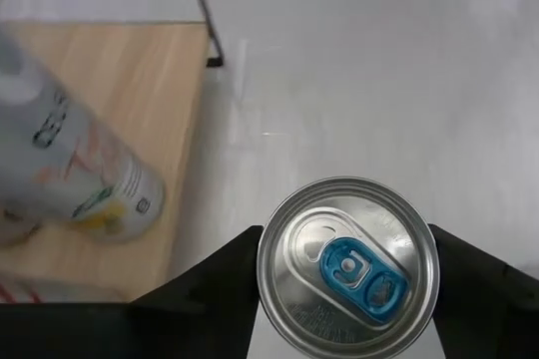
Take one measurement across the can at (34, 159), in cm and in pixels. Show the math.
Real span ≈ 4.7 cm
Edges: (0, 197), (84, 106)
Apparent span = √((84 − 0)² + (197 − 106)²) = 124 px
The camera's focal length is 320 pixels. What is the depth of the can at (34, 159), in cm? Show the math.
Depth = focal length × real span / apparent span = 320 × 4.7 / 124 = 12.1 cm
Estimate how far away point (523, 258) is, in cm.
24.3
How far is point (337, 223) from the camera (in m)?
0.105
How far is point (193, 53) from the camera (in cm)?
26.5
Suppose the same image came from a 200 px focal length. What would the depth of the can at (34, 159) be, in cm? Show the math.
Depth = focal length × real span / apparent span = 200 × 4.7 / 124 = 7.6 cm
